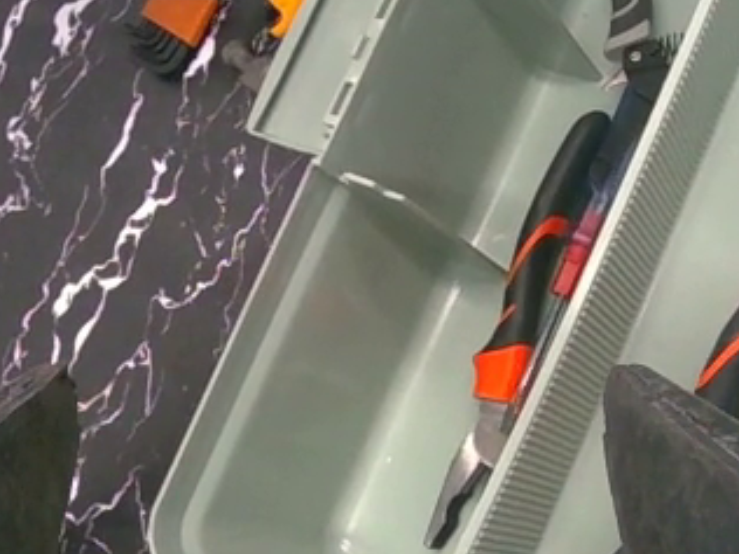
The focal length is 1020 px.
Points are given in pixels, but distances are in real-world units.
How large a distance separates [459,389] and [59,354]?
25.0 centimetres

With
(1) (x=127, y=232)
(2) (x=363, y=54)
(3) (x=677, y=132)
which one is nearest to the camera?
(3) (x=677, y=132)

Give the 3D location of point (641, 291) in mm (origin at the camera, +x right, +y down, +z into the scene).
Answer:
(78, 4, 295)

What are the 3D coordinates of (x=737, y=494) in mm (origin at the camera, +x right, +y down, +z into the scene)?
(35, 21, 98)

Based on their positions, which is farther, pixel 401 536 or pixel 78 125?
pixel 78 125

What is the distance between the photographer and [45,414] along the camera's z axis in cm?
13.0

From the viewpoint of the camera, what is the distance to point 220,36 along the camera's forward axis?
0.59m

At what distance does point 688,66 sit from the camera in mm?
271

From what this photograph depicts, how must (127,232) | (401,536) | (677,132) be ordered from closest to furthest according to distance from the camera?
(677,132), (401,536), (127,232)

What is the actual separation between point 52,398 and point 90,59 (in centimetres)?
54.1

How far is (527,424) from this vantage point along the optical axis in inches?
10.55

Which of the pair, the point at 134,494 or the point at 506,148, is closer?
the point at 506,148

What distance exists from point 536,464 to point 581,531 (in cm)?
2.5

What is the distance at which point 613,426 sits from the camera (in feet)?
0.47

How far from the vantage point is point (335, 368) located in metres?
0.42

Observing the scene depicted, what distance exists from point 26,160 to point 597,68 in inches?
14.39

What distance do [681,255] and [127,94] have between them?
0.41 meters

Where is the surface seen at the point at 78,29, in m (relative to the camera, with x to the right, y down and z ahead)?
(-0.189, -0.160, 0.648)

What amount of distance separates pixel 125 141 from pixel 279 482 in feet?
0.88

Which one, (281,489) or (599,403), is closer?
(599,403)

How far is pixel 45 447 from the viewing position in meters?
0.13

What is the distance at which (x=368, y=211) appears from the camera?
1.349 feet

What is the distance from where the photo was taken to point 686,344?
0.29 meters
